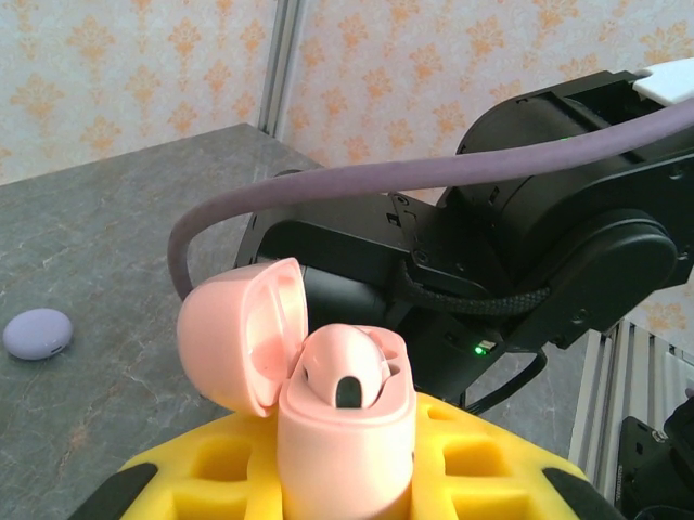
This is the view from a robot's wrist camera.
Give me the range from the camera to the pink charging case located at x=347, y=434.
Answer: about 5.3cm
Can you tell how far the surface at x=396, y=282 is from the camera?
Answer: about 15.2cm
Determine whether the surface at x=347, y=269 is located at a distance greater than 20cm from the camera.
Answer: no
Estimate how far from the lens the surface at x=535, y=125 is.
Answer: about 15.1cm
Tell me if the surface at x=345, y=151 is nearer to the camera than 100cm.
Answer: yes
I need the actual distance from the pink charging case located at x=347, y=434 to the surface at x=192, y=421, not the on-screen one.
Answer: about 35.2cm
